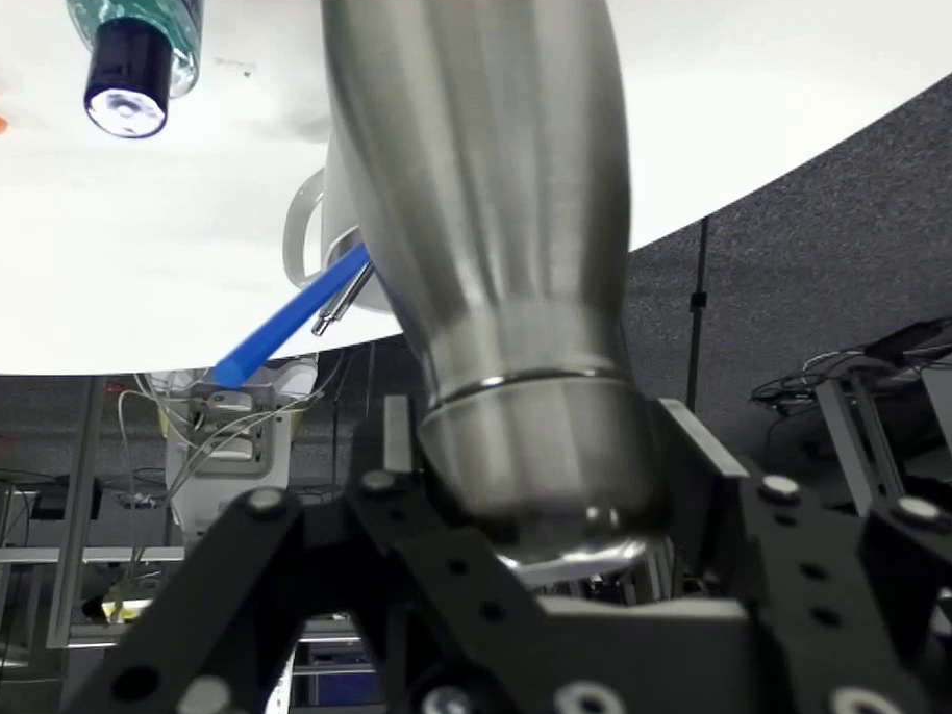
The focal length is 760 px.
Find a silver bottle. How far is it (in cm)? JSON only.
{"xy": [495, 252], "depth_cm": 14.5}
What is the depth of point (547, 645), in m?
0.082
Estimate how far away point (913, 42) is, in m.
0.378
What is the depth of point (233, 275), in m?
0.575
